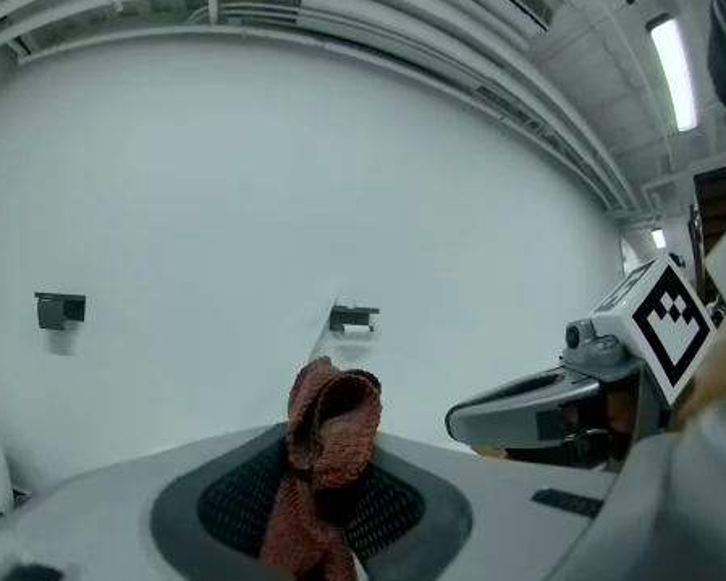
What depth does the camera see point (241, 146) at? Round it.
84 cm
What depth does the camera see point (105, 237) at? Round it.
58 cm
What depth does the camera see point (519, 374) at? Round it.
147 cm
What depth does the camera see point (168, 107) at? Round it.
71 cm
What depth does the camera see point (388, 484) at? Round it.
7 cm
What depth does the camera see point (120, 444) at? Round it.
53 cm
